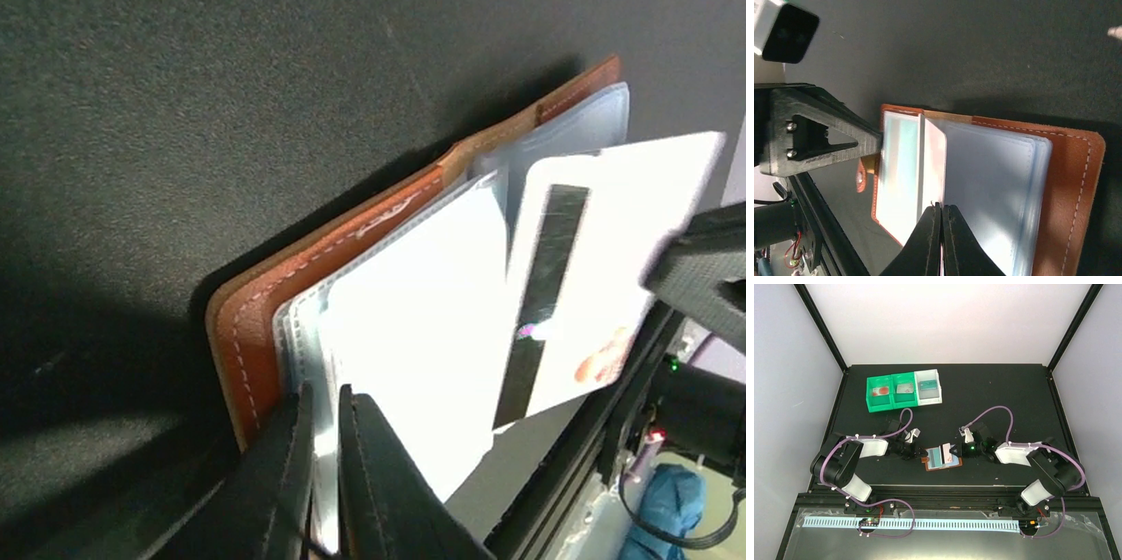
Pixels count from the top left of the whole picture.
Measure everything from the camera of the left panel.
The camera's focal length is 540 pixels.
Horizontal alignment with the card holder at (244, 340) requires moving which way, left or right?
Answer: left
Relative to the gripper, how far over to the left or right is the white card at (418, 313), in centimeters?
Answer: right: 1.8 centimeters
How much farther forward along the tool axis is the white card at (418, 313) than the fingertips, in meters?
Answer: 0.019 meters
